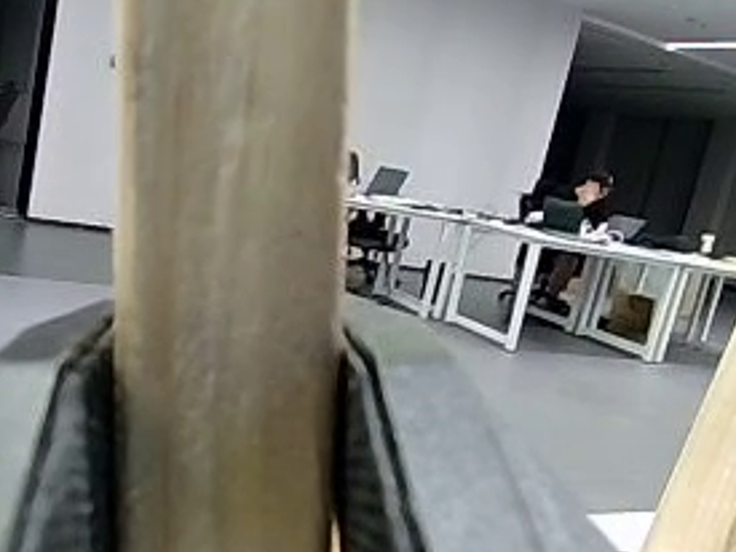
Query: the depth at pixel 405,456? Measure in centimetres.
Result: 6.5 cm
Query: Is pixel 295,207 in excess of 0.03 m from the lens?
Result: Yes
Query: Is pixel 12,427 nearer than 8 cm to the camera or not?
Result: Yes
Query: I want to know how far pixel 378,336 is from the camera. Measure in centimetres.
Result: 8.1 cm
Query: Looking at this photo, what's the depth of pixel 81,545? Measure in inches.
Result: 2.7 in
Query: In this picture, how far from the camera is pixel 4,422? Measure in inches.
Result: 2.6 in
